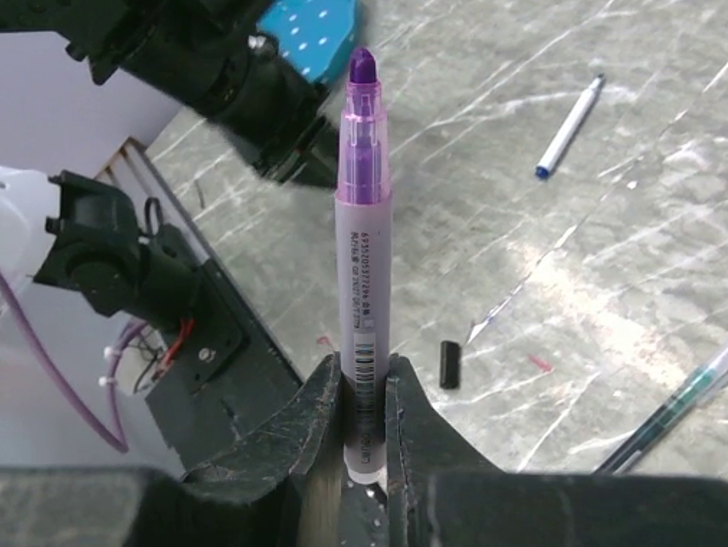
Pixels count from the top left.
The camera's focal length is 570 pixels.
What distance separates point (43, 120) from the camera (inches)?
26.3 inches
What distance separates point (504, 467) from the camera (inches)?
12.9 inches
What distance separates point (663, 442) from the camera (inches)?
11.4 inches
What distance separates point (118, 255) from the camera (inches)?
17.1 inches
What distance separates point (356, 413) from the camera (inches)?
4.5 inches
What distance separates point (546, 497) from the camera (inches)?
1.3 inches
